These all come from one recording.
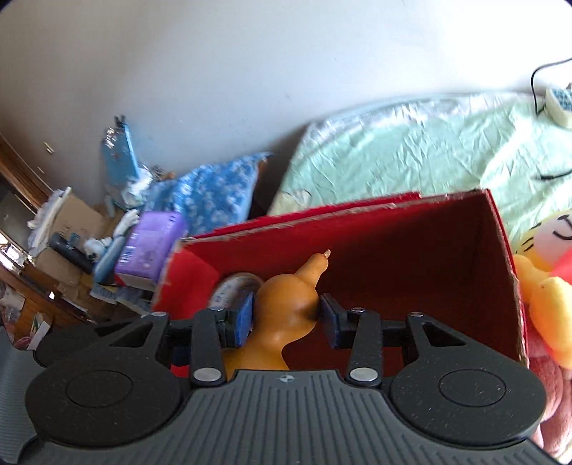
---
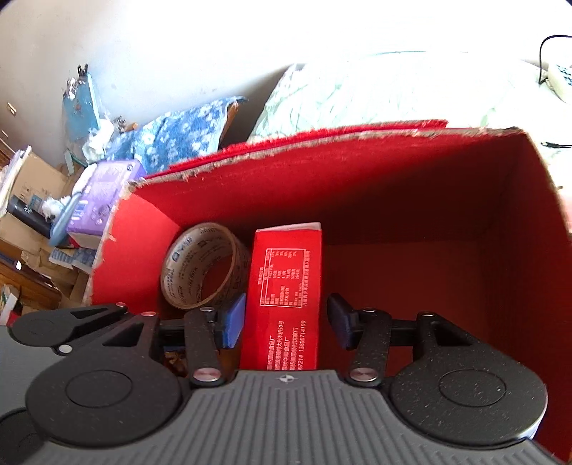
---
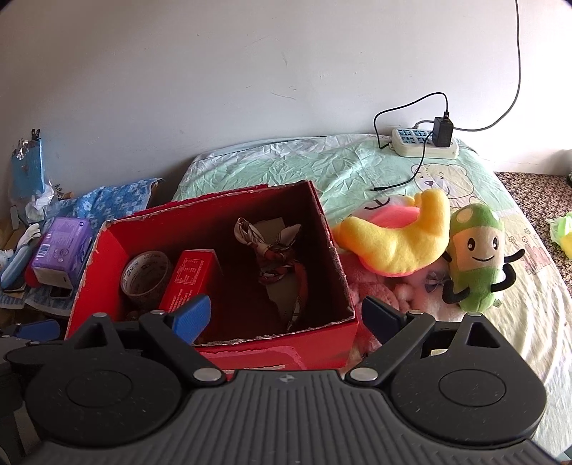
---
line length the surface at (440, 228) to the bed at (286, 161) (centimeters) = 41.7
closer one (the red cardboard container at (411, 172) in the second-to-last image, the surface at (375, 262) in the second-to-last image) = red cardboard container at (411, 172) in the second-to-last image
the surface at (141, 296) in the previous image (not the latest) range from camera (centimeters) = 19.5
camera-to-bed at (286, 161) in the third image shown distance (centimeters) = 58.9
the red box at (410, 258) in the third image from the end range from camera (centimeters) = 21.2
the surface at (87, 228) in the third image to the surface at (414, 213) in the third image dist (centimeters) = 59.5
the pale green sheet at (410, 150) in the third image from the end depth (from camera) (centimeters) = 36.6
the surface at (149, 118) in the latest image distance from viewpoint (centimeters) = 58.8
